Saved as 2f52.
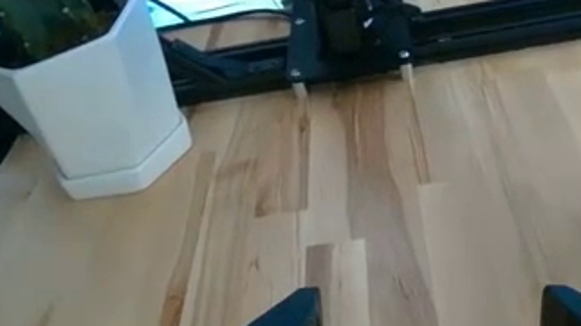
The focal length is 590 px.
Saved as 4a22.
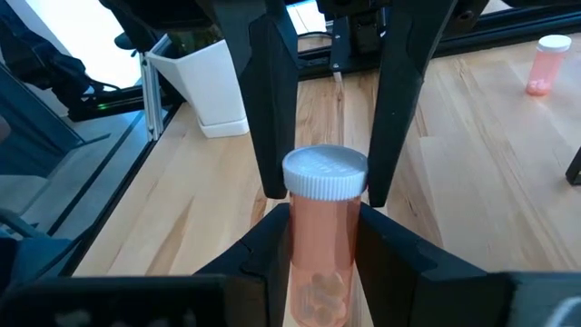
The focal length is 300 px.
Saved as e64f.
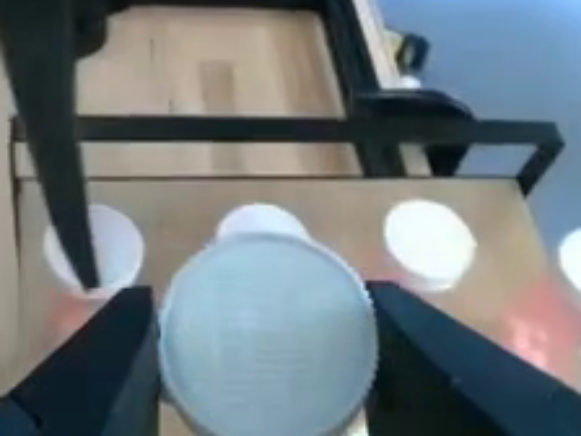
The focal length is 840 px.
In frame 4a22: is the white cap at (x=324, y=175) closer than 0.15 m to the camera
yes
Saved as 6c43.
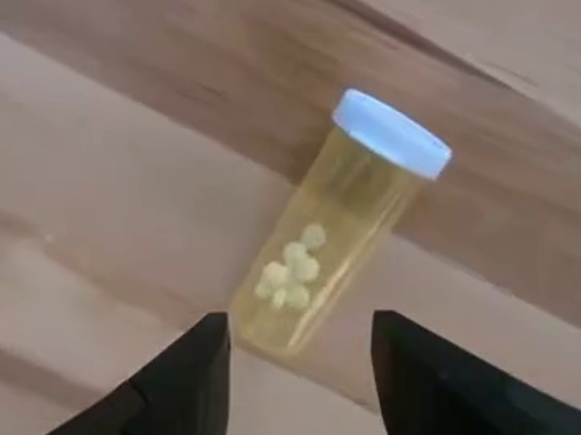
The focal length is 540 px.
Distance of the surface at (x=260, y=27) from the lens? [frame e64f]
0.588 m.
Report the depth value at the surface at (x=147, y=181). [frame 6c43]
About 0.138 m.
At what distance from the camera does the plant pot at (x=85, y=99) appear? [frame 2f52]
It's 0.478 m away.
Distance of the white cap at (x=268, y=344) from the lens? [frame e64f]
Around 0.098 m.
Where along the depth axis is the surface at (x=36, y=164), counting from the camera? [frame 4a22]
Close to 2.104 m.
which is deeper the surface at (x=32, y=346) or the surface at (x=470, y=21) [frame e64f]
The surface at (x=470, y=21), by depth.
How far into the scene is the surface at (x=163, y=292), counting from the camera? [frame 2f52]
Approximately 0.440 m.
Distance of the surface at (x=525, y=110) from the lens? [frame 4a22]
Around 0.336 m.
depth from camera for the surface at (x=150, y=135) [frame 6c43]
The surface at (x=150, y=135) sits about 0.134 m away.
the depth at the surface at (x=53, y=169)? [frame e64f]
Approximately 0.183 m.
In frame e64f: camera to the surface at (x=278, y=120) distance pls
Somewhere near 0.299 m.
